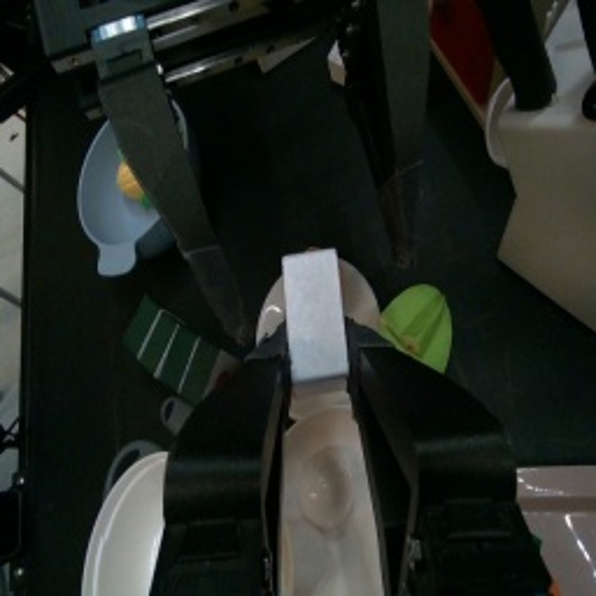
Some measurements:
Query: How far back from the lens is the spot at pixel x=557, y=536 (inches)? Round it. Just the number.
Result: 8
